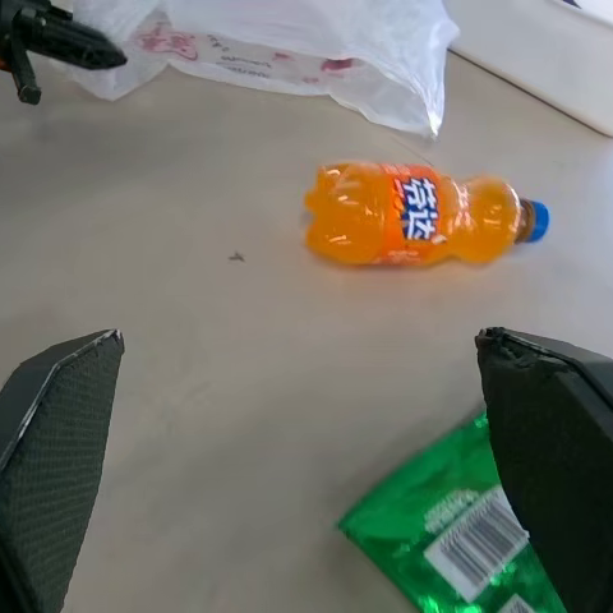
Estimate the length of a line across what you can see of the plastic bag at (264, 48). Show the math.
Actual size ≈ 26.8 cm
Edge pixels: (100, 30), (444, 68)
Size in pixels = sqrt((444 - 100)^2 + (68 - 30)^2) = 346 px
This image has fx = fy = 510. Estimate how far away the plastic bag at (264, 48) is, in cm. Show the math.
Distance = focal length * actual size / size in pixels = 510 * 26.8 / 346 = 39.5 cm
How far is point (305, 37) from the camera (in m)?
0.40
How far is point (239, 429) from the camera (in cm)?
22.3
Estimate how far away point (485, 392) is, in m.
0.10
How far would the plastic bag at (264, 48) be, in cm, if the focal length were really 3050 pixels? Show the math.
Distance = focal length * actual size / size in pixels = 3050 * 26.8 / 346 = 236.2 cm
